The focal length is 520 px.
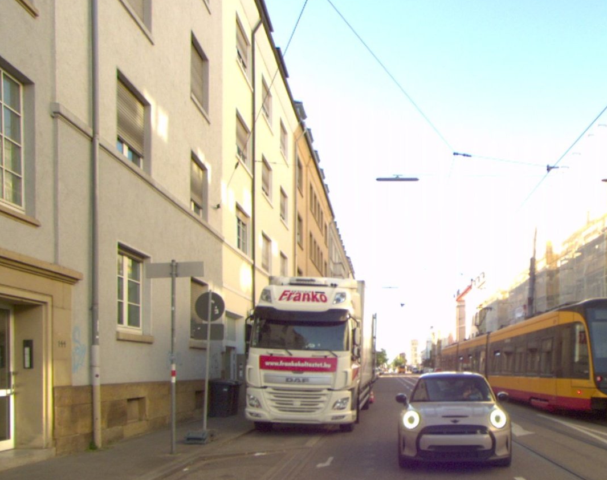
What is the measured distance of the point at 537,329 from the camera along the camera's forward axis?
16.1m

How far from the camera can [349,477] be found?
7.31m

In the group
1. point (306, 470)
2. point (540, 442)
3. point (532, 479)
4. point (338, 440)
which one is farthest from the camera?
point (338, 440)

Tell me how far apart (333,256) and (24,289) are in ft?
137

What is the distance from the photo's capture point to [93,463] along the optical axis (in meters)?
8.68

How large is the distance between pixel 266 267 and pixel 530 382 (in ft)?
41.3

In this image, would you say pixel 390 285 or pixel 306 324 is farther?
pixel 390 285

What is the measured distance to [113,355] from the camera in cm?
1064

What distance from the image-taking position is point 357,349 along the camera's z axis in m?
11.7

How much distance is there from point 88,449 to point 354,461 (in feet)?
15.1

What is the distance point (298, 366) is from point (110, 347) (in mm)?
3599

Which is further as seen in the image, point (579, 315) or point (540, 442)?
point (579, 315)

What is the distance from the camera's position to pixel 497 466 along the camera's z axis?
20.6 ft

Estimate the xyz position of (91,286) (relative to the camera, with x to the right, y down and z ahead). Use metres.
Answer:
(-3.52, 0.91, 10.00)

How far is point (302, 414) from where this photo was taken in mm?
11165

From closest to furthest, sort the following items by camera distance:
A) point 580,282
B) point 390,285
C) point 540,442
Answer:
1. point 540,442
2. point 580,282
3. point 390,285

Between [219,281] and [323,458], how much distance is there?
8.82 m

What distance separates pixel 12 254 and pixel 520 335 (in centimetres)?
1582

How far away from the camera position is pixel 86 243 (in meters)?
10.2

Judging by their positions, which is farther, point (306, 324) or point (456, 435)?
point (306, 324)

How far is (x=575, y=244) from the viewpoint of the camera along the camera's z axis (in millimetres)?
33778

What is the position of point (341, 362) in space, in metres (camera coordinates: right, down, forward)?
(0.85, 2.65, 11.24)

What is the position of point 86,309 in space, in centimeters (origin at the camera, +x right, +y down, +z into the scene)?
(-363, 129, 996)
